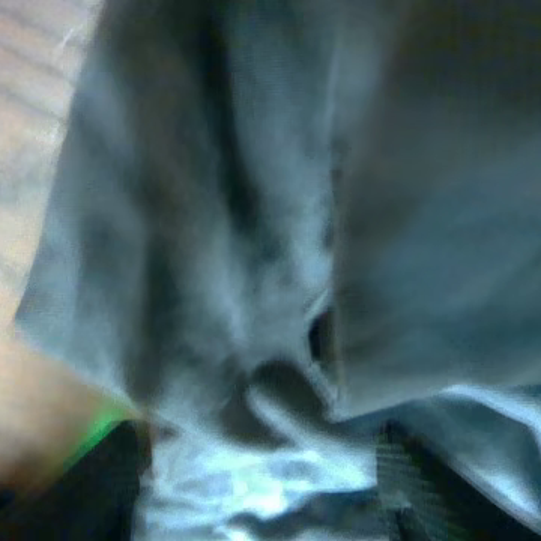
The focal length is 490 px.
- which direction should the robot hand go, and how much, to face the cloth at [433, 166] straight on
Tell me briefly.
- Move the gripper 0.035 m to the right and 0.049 m up.
- For this image, determine the depth of the cloth at [433, 166]. Tell me briefly.
- 0.094 m.
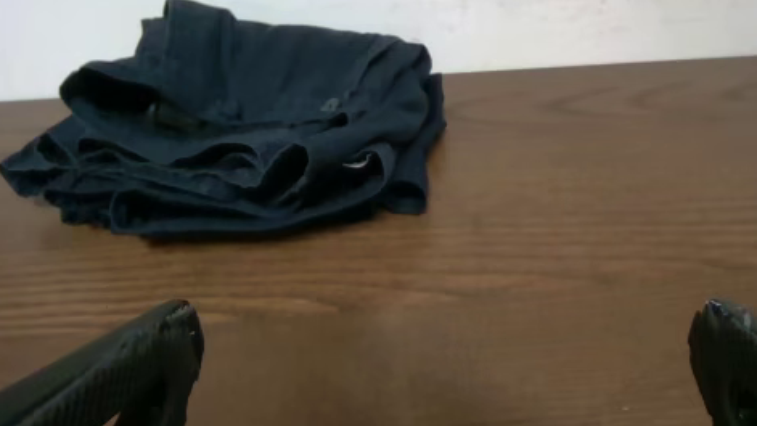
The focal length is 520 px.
- For this image, determine the depth of the cloth at [150, 159]. Tell me briefly.
- 0.353 m.
